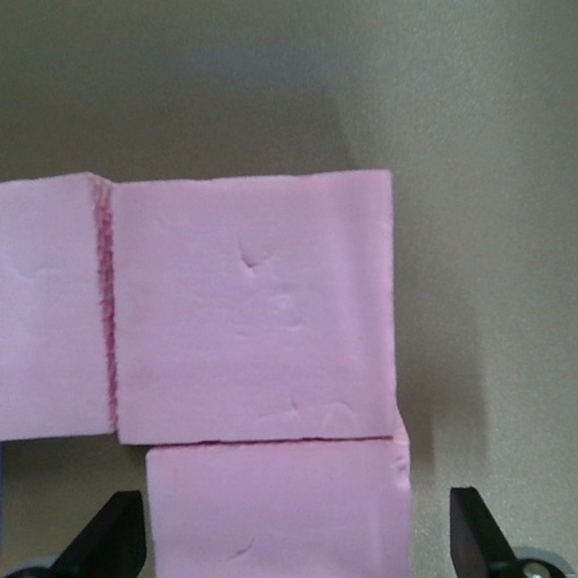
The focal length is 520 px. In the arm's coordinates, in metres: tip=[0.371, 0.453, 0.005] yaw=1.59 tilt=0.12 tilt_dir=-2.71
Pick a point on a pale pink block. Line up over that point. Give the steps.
Pale pink block: pixel (280, 534)
Going straight down, the gripper lands at: (297, 496)
Gap right in the picture ≈ 0.001 m
Gap up in the picture ≈ 0.010 m, ignoring height (the point only appears below the landing spot because of the viewpoint)
Picture right, in the arm's axes = (cos(yaw), sin(yaw)) = (cos(1.59), sin(1.59)) = (-0.019, 1.000)
Picture up, in the arm's axes = (-sin(yaw), cos(yaw)) = (-1.000, -0.019)
Move = gap right × picture right + gap up × picture up = 0.001 × (-0.019, 1.000) + 0.010 × (-1.000, -0.019) = (-0.010, 0.001) m
New position = tip + move = (0.371, 0.453) + (-0.010, 0.001) = (0.361, 0.454) m
Length of the move = √((-0.010)² + 0.001²) = 0.010 m
Lined up before the move (within 0.02 m)? 0.010 < 0.02, so yes
